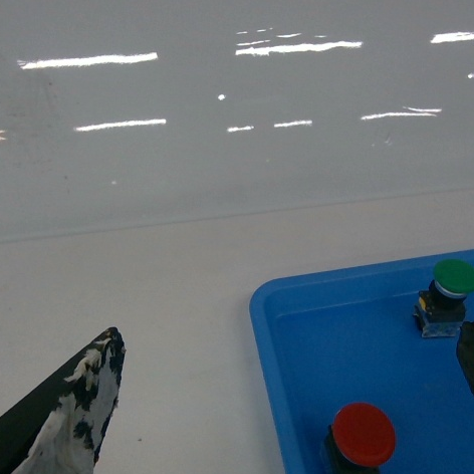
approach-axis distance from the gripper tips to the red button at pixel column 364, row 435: 8.2 cm
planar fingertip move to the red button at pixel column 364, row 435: 5.5 cm to the right; 15.3 cm down
